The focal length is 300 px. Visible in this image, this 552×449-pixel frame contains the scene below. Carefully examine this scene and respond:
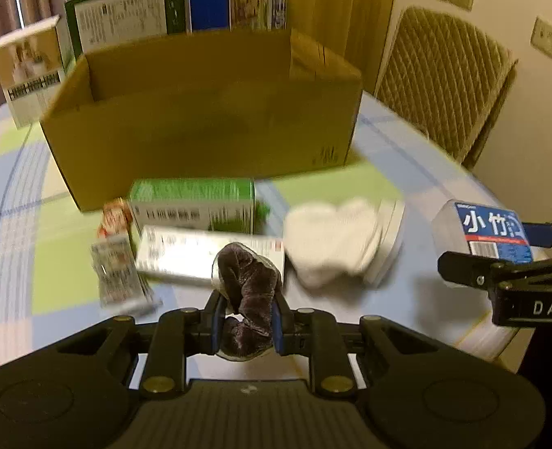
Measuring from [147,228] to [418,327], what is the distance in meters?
0.265

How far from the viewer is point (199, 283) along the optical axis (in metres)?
0.251

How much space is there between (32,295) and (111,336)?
0.250 metres

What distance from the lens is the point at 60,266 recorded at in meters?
0.256

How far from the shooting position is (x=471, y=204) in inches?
7.33

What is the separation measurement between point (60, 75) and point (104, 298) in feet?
1.490

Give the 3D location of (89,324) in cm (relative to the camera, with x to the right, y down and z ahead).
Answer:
(-16.3, 8.9, 22.2)

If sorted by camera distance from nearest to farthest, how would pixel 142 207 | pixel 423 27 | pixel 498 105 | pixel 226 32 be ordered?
pixel 142 207, pixel 226 32, pixel 498 105, pixel 423 27

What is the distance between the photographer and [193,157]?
30.5 centimetres

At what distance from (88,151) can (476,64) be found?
3.050ft

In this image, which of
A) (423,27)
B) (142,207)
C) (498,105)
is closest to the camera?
(142,207)

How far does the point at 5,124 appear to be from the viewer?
432mm

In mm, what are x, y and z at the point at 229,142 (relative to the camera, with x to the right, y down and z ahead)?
(-47, -85, 306)

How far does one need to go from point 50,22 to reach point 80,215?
0.403 meters

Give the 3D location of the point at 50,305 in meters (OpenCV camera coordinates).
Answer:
(-0.214, 0.079, 0.225)

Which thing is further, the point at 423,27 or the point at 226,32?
the point at 423,27

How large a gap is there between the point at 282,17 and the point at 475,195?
0.622 m

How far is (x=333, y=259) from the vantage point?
0.700 ft

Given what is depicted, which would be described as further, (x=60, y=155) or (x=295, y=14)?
(x=295, y=14)

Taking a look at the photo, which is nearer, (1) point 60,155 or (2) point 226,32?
(1) point 60,155

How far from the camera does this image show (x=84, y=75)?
325 millimetres

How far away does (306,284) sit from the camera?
0.820 ft

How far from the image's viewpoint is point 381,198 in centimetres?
36.4
